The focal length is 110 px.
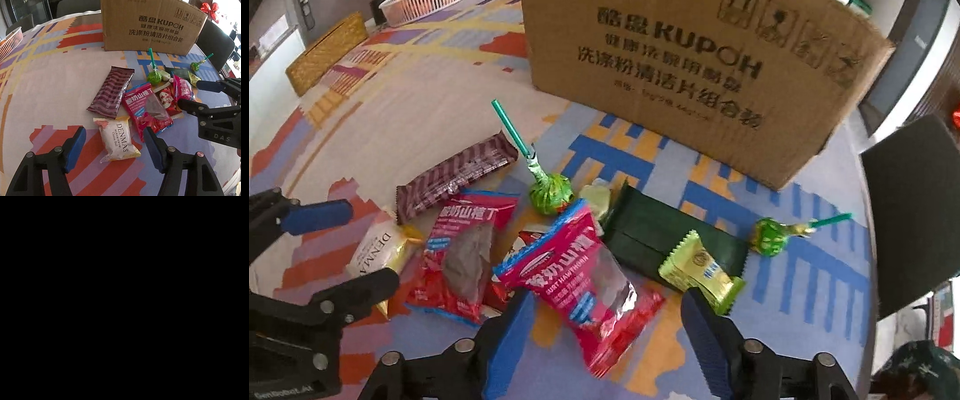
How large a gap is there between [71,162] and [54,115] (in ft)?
0.368

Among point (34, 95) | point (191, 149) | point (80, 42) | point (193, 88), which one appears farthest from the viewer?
point (80, 42)

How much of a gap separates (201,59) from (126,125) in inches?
13.44

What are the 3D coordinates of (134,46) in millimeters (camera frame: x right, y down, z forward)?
(32, -118, 222)

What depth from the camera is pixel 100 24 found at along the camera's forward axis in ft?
1.045

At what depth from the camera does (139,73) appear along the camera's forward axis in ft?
0.655

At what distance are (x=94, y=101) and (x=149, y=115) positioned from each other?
8.3 centimetres

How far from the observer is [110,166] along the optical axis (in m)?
0.119

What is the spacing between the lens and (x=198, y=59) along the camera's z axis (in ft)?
0.843

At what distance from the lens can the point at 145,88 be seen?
0.536 ft

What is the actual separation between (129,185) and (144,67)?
210mm

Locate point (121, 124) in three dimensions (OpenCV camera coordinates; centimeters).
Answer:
(0.1, 3.3, 12.7)

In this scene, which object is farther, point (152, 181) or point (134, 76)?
point (134, 76)

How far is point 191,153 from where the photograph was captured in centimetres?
12.9

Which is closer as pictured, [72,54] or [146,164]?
[146,164]

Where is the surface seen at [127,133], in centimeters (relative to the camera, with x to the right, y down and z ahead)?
(0.9, 4.2, 12.1)

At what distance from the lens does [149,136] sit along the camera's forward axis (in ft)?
0.309

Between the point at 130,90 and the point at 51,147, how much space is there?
0.155m

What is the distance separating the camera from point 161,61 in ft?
0.742

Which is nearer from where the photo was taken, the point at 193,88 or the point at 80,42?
the point at 193,88

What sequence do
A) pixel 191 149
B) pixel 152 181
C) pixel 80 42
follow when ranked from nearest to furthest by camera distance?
pixel 152 181 < pixel 191 149 < pixel 80 42

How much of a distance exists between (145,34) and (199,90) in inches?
6.77

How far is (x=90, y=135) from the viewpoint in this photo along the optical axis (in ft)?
0.453
